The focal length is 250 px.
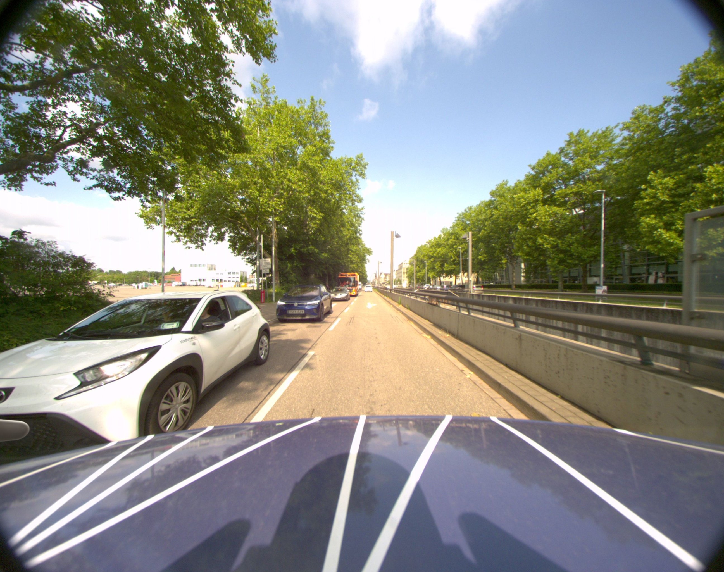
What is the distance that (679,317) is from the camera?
26.9ft

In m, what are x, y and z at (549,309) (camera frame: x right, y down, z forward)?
(10.26, 1.11, 14.01)

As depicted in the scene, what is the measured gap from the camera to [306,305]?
400 inches

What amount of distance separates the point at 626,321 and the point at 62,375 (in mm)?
14960

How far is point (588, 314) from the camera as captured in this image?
11604 millimetres

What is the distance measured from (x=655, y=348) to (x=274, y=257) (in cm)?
2459

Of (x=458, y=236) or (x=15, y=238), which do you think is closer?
(x=15, y=238)

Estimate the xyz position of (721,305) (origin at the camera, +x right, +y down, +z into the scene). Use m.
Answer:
(10.44, 0.47, 7.42)

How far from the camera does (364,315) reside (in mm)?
13919

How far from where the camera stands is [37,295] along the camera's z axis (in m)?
6.27

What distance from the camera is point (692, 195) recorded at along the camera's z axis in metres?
14.6

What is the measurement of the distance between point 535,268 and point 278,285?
1215 inches

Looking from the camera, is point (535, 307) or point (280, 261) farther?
point (280, 261)

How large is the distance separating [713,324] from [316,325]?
12541 millimetres

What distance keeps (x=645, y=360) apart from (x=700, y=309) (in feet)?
32.7

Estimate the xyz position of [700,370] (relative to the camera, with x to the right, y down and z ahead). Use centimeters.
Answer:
(226, 55, 171)

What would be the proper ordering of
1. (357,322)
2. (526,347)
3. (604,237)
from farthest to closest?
(604,237) > (357,322) > (526,347)

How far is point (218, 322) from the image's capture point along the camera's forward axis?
3969 mm

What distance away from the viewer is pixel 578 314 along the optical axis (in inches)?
478

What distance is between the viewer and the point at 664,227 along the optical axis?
1497 cm

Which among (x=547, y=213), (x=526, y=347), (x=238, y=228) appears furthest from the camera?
(x=547, y=213)

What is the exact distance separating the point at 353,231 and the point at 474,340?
140 ft

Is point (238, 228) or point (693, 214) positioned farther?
point (238, 228)
